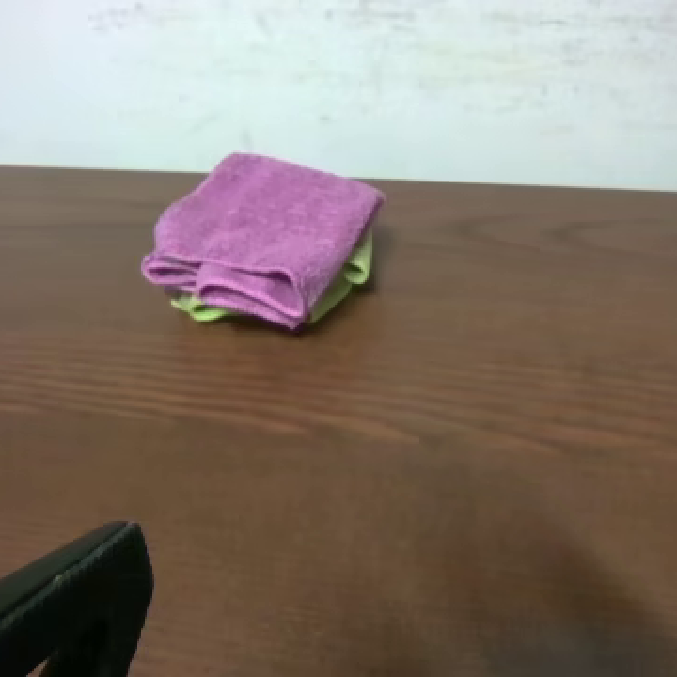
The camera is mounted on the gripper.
1. which side of the image does the purple cloth at (258, 236) need to move toward to line up with the gripper?
right
2. left or right: gripper position relative to the green cloth at (354, 273) in the image?
right
3. Can you tell me whether moving the gripper 0.16 metres forward would bring its fingertips beyond the green cloth at (354, 273)? (Y/N)
N
